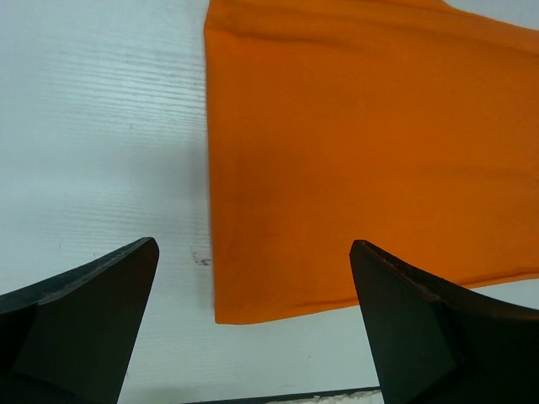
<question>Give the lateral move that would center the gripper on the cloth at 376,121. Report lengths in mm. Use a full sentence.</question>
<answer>The TCP must translate sideways to align with the cloth at 376,121, by 95 mm to the right.</answer>
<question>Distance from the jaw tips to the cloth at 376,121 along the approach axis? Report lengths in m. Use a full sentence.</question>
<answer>The approach-axis offset between the TCP and the cloth at 376,121 is 0.142 m.</answer>
